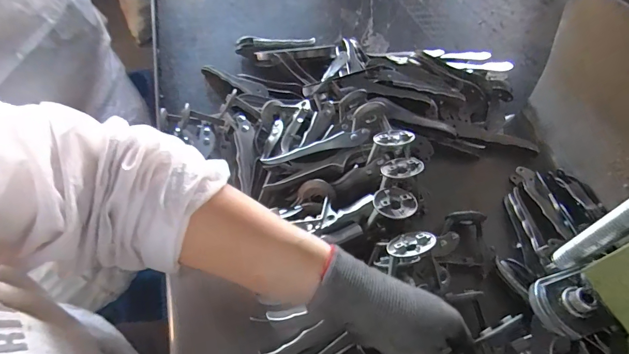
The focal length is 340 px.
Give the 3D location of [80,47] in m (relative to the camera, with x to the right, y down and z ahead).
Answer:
(-0.505, -0.279, 0.743)

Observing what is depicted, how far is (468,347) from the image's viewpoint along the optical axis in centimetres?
25.8

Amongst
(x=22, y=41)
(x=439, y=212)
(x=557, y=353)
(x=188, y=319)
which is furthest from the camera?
(x=22, y=41)

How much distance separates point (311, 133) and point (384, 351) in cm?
28.4

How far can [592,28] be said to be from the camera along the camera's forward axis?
1.194 feet

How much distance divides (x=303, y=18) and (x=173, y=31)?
0.249m

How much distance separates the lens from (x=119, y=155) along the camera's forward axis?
22.8 cm

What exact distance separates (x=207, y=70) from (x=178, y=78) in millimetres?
52

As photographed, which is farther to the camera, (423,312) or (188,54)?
(188,54)

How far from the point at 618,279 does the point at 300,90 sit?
438 millimetres

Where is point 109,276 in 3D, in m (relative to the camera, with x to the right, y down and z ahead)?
(-0.568, 0.275, 0.956)

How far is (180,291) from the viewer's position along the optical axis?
14.51 inches

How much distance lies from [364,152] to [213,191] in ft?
0.663

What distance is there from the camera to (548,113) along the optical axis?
45.8 centimetres

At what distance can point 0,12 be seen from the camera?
548mm

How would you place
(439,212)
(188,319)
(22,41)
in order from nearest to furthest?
1. (188,319)
2. (439,212)
3. (22,41)

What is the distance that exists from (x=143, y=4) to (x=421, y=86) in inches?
78.34

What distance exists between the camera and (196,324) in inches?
14.93

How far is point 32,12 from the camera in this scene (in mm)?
620

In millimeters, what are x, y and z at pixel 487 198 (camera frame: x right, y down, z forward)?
(222, 28, 441)

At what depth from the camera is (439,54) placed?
0.570 meters

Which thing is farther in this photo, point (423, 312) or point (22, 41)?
point (22, 41)

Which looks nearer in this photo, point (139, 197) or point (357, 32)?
point (139, 197)
